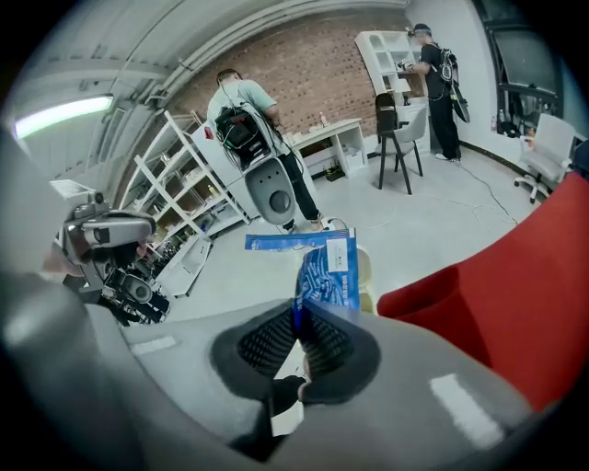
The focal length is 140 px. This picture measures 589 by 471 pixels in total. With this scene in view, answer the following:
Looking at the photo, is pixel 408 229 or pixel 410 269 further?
pixel 408 229

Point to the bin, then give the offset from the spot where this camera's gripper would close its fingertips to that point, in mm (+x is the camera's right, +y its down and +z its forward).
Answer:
[366, 276], offset (230, 97, 305)

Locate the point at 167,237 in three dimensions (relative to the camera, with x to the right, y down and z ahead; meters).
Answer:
(-2.730, 0.162, 2.294)

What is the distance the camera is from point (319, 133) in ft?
4.849

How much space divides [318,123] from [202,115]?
73.38 inches

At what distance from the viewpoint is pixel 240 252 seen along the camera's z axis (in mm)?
1720

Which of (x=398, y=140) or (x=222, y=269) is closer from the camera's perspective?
(x=398, y=140)

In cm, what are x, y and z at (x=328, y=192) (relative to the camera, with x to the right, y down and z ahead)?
(40.9, -50.7, 182.3)

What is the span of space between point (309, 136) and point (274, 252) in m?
1.516

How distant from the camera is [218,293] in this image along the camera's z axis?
1341mm

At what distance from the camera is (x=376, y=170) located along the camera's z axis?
1720mm

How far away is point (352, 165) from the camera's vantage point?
1816 millimetres

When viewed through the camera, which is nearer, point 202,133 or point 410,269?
point 410,269

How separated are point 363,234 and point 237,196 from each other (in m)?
1.726

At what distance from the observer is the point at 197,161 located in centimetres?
148.5

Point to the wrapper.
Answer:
(327,267)

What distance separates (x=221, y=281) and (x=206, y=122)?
190.9 cm

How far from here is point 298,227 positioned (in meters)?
1.578

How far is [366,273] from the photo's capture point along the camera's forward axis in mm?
401
